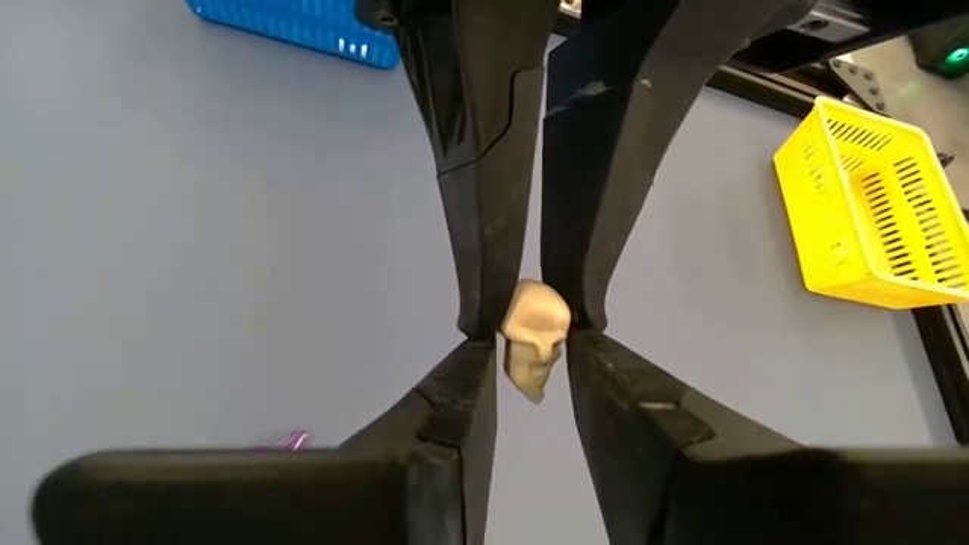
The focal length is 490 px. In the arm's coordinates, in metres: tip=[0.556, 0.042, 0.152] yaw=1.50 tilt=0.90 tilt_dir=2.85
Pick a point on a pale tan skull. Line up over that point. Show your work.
Pale tan skull: pixel (533, 336)
Going straight down, the gripper lands at: (532, 355)
Offset right in the picture ≈ -0.003 m
Offset up in the picture ≈ 0.001 m
Picture right, in the arm's axes = (cos(yaw), sin(yaw)) = (cos(1.50), sin(1.50)) = (0.071, 0.997)
Picture up, in the arm's axes = (-sin(yaw), cos(yaw)) = (-0.997, 0.071)
Move = offset right × picture right + offset up × picture up = -0.003 × (0.071, 0.997) + 0.001 × (-0.997, 0.071) = (-0.001, -0.003) m
Goal = tip + move = (0.556, 0.042) + (-0.001, -0.003) = (0.555, 0.039) m
Distance to move = √((-0.001)² + (-0.003)²) = 0.003 m
Lined up before the move (within 0.02 m)? 0.003 < 0.02, so yes
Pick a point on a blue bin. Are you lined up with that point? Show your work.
Blue bin: pixel (305, 29)
Going straight down, the gripper lands at: (532, 355)
Offset right in the picture ≈ -0.094 m
Offset up in the picture ≈ 0.240 m
Picture right, in the arm's axes = (cos(yaw), sin(yaw)) = (cos(1.50), sin(1.50)) = (0.071, 0.997)
Picture up, in the arm's axes = (-sin(yaw), cos(yaw)) = (-0.997, 0.071)
Move = offset right × picture right + offset up × picture up = -0.094 × (0.071, 0.997) + 0.240 × (-0.997, 0.071) = (-0.246, -0.077) m
Goal = tip + move = (0.556, 0.042) + (-0.246, -0.077) = (0.310, -0.035) m
Distance to move = √((-0.246)² + (-0.077)²) = 0.258 m
Lined up (within 0.02 m)? 0.258 ≥ 0.02, so no
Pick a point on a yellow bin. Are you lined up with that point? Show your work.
Yellow bin: pixel (886, 199)
Going straight down, the gripper lands at: (532, 355)
Offset right in the picture ≈ 0.372 m
Offset up in the picture ≈ 0.217 m
Picture right, in the arm's axes = (cos(yaw), sin(yaw)) = (cos(1.50), sin(1.50)) = (0.071, 0.997)
Picture up, in the arm's axes = (-sin(yaw), cos(yaw)) = (-0.997, 0.071)
Move = offset right × picture right + offset up × picture up = 0.372 × (0.071, 0.997) + 0.217 × (-0.997, 0.071) = (-0.190, 0.386) m
Goal = tip + move = (0.556, 0.042) + (-0.190, 0.386) = (0.366, 0.428) m
Distance to move = √((-0.190)² + 0.386²) = 0.430 m
Lined up (within 0.02 m)? 0.430 ≥ 0.02, so no
